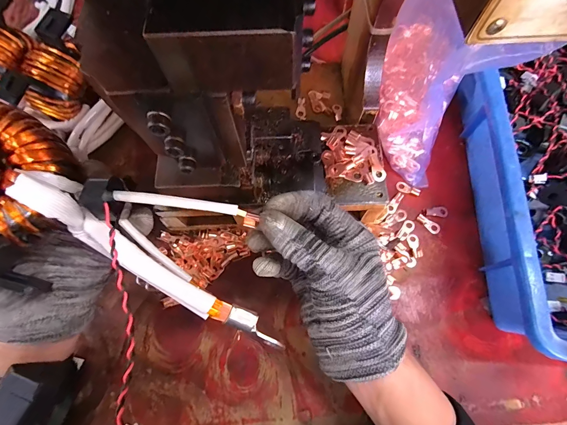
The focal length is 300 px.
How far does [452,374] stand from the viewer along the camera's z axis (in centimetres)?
27.1

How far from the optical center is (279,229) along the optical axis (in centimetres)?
18.5

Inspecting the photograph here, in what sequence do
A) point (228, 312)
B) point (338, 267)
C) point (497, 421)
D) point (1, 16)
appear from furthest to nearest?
point (1, 16) → point (497, 421) → point (228, 312) → point (338, 267)

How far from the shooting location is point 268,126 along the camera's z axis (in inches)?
9.53

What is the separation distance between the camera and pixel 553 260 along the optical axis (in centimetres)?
29.1

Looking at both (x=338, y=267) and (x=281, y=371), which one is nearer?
(x=338, y=267)

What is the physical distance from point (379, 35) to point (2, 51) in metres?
0.355

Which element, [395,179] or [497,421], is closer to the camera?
[497,421]

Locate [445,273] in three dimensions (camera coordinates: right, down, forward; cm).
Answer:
(16.2, 6.1, 30.2)

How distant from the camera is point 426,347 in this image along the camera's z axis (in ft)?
0.916

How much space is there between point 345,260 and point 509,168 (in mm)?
177

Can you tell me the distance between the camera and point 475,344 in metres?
0.278

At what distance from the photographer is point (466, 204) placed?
1.067ft

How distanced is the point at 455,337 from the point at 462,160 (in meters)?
0.192

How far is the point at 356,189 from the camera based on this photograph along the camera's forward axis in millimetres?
266

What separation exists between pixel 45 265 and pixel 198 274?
122 mm

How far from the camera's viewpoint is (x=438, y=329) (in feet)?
0.932

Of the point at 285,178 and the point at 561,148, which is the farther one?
the point at 561,148

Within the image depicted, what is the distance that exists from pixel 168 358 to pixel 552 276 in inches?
14.53

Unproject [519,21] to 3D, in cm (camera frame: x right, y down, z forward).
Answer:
(10.8, -8.7, 13.9)

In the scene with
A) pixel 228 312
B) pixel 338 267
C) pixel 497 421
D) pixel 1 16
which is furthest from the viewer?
pixel 1 16

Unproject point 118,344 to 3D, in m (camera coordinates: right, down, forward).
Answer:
(-0.155, 0.125, 0.286)

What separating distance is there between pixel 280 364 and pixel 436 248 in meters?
0.191
